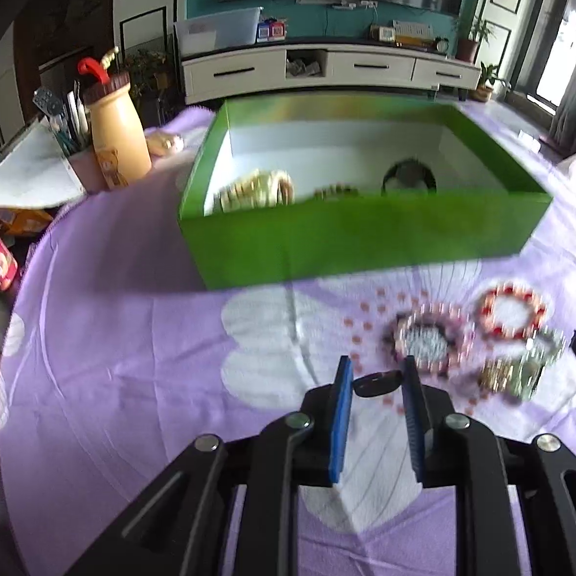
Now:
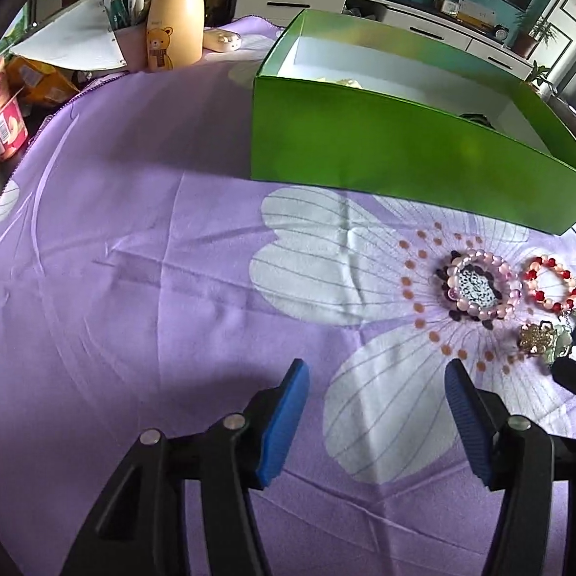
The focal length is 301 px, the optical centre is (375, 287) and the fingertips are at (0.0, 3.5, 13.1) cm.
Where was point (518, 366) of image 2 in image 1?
[482, 406]
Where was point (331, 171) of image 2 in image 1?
[275, 267]
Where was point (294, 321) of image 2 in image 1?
[263, 413]
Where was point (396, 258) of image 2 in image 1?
[343, 337]
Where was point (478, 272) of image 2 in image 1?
[427, 326]
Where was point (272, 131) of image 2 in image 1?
[213, 250]
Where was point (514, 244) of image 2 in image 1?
[465, 284]
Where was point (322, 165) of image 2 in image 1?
[265, 264]
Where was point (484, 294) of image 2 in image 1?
[435, 346]
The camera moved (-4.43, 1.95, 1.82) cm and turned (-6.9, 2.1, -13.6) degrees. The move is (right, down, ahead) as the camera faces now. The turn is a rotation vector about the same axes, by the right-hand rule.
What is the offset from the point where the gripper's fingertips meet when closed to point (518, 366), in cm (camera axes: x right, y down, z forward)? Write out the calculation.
Match in image 1: (482, 406)
Lens distortion: too large to triangulate
Estimated depth: about 16.8 cm
Right of the camera: about 8.9 cm
Down from the camera: about 4.9 cm
Offset = (right, down, depth) - fingertips = (8.9, 4.9, 16.8) - (0.0, 3.5, 13.1) = (8.9, 1.4, 3.7) cm
Between the fingers? no
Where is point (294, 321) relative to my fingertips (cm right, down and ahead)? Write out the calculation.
Match in image 1: (263, 413)
Lens distortion: too large to triangulate
Estimated depth: about 13.9 cm
Right of the camera: about -3.9 cm
Down from the camera: about 1.6 cm
Offset = (right, down, depth) - fingertips = (-3.9, 1.6, 13.9) - (0.0, 3.5, 13.1) = (-3.9, -1.9, 0.8) cm
Between the fingers? maybe
